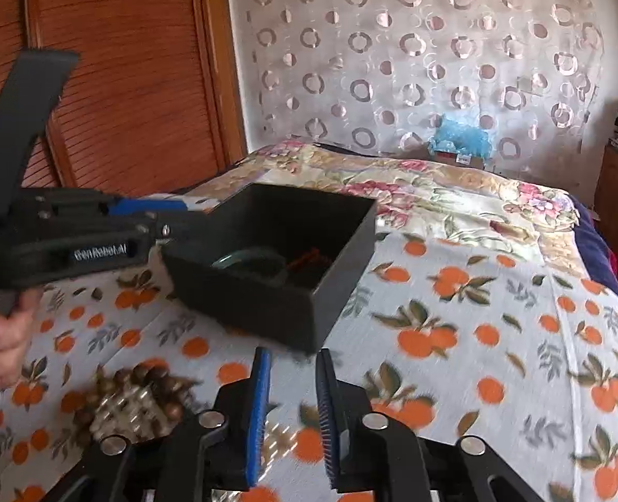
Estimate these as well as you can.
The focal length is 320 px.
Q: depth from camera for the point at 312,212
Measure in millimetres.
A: 290 millimetres
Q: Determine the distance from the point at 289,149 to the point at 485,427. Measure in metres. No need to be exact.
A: 1.37 metres
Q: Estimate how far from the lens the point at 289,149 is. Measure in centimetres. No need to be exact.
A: 139 centimetres
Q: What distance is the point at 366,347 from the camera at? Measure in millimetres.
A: 208 millimetres
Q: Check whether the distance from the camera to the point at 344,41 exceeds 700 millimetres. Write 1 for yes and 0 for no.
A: 1
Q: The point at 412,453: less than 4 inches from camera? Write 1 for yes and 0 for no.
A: 1
